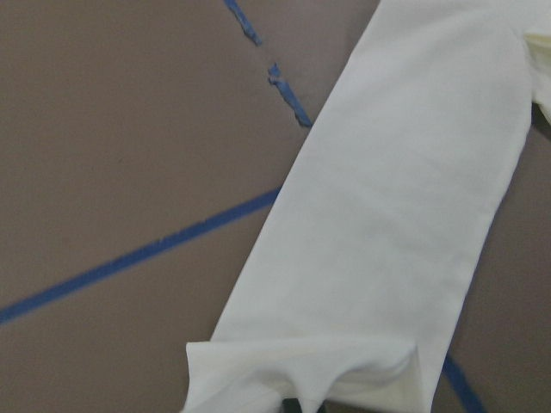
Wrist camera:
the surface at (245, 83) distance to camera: 13.5 in
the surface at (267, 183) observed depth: 11.7 in
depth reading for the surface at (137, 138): 12.7 in
